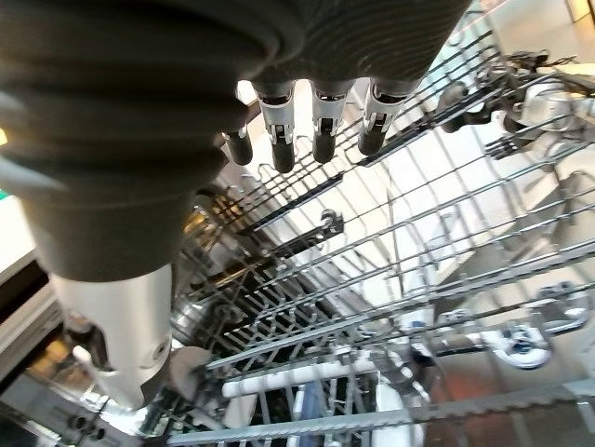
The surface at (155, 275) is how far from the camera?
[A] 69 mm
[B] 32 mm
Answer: [A] 69 mm
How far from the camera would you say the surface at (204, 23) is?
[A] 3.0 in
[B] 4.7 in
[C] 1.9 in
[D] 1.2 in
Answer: [C] 1.9 in
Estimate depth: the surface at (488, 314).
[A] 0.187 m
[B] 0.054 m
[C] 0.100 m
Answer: [A] 0.187 m
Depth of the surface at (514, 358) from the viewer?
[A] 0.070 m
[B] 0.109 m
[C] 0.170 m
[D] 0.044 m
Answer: [C] 0.170 m
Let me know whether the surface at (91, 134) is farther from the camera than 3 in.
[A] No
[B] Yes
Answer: [A] No
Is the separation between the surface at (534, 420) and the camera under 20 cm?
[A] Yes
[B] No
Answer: [A] Yes
